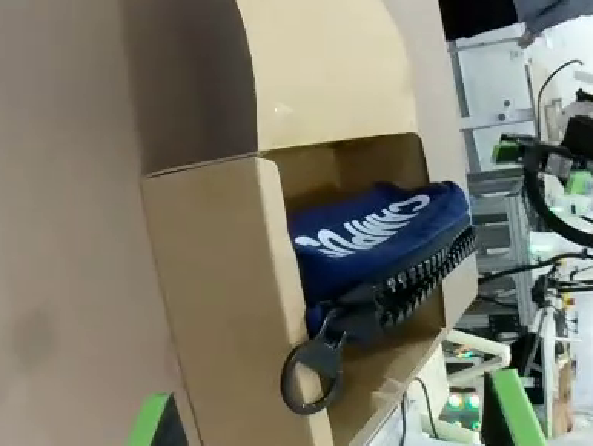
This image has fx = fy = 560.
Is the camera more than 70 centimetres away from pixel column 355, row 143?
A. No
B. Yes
A
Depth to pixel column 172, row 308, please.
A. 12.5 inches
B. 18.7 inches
A
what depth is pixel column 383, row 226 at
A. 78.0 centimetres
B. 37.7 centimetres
B
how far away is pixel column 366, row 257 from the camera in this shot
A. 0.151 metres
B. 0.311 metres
B
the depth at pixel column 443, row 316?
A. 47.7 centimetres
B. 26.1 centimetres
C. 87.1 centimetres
A
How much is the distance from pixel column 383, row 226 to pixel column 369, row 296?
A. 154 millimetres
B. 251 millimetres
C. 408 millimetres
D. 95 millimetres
D
